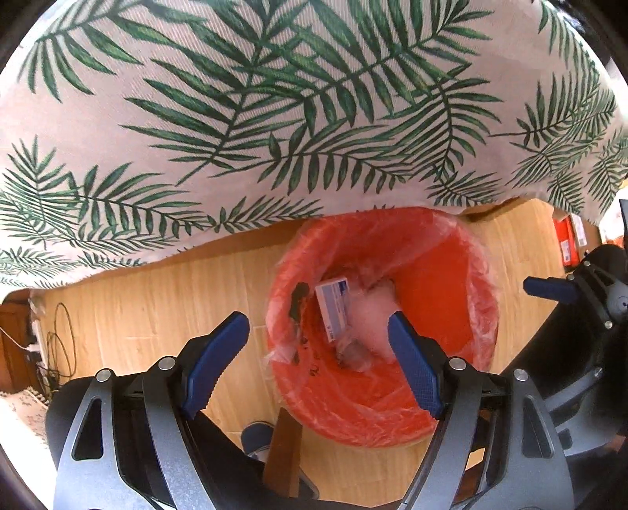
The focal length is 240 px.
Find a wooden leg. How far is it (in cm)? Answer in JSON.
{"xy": [283, 450], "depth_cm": 29.8}
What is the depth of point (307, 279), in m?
0.304
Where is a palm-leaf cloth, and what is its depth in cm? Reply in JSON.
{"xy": [274, 117], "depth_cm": 9.5}
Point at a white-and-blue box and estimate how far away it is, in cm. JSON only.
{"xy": [334, 306], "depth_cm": 44.0}
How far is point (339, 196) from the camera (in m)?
0.197
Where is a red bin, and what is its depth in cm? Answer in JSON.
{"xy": [386, 405], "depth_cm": 27.7}
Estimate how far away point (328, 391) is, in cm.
30.1
